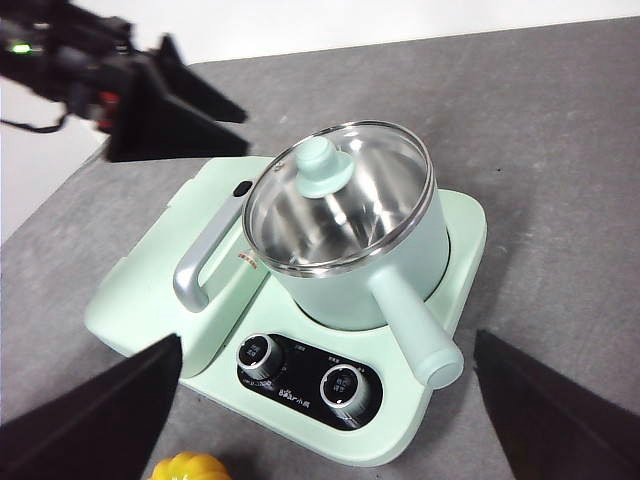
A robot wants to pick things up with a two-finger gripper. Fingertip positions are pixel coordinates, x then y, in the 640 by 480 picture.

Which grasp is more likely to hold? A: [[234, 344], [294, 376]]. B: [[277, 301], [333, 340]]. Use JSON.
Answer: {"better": "A", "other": "misses"}

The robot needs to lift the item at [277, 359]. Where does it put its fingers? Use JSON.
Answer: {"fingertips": [[236, 339], [292, 381]]}

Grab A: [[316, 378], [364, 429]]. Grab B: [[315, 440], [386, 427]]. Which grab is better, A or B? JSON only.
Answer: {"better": "A", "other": "misses"}

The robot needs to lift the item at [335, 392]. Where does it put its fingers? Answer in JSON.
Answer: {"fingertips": [[318, 393], [378, 393]]}

